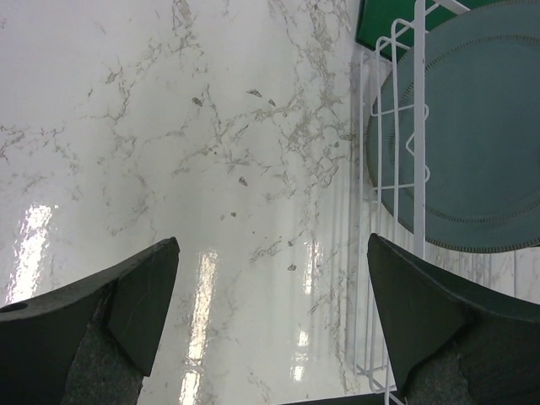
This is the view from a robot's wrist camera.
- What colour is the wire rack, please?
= The wire rack is white.
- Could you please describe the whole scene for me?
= A white wire rack stands on a glossy, pale marble-patterned surface, with a round grey-green plate in it on the right. Two dark gripper fingers reach in from the lower corners, and bright reflections of light show on the surface. Part of something dark green is visible at the top, behind the plate.
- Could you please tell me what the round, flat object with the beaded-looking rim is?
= It looks like a plate.
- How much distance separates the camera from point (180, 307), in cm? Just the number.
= 29.1
